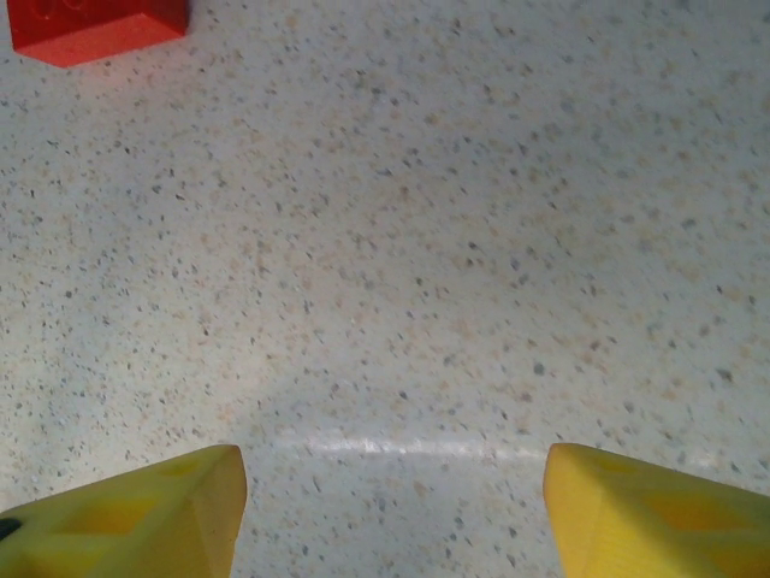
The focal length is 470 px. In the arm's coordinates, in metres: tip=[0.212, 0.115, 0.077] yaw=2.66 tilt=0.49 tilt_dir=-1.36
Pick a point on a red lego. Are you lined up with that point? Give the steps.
Red lego: pixel (96, 27)
Spot straight below the gripper: (459, 380)
Offset right in the image ≈ -0.120 m
Offset up in the image ≈ 0.121 m
Image right, in the arm's axes = (cos(yaw), sin(yaw)) = (cos(2.66), sin(2.66)) = (-0.886, 0.463)
Image up, in the arm's axes = (-sin(yaw), cos(yaw)) = (-0.463, -0.886)
Move = offset right * image right + offset up * image up = -0.120 * (-0.886, 0.463) + 0.121 * (-0.463, -0.886) = (0.050, -0.163) m
Target = tip + move = (0.212, 0.115) + (0.050, -0.163) = (0.262, -0.048) m
Length of the move = sqrt(0.050^2 + (-0.163)^2) = 0.170 m
Lined up (within 0.02 m)? 0.170 >= 0.02, so no
